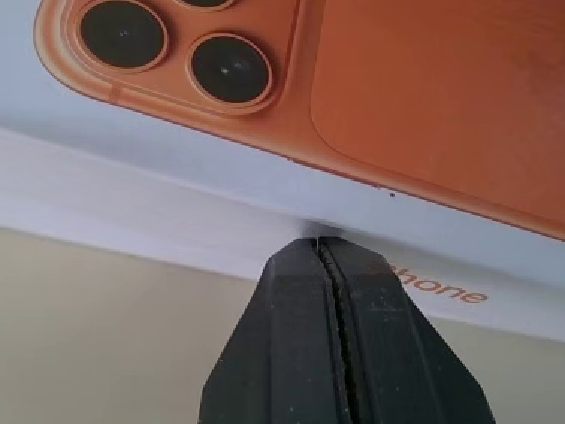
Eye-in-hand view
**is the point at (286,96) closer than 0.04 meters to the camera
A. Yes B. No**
B. No

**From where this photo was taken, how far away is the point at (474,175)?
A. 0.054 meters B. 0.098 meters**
B. 0.098 meters

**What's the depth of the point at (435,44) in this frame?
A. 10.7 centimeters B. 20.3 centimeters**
A. 10.7 centimeters

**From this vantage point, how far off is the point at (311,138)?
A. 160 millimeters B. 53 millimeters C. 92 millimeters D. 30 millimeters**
C. 92 millimeters

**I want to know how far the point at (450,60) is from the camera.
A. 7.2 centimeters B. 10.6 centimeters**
B. 10.6 centimeters

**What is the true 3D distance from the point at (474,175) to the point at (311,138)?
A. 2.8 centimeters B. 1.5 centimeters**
A. 2.8 centimeters

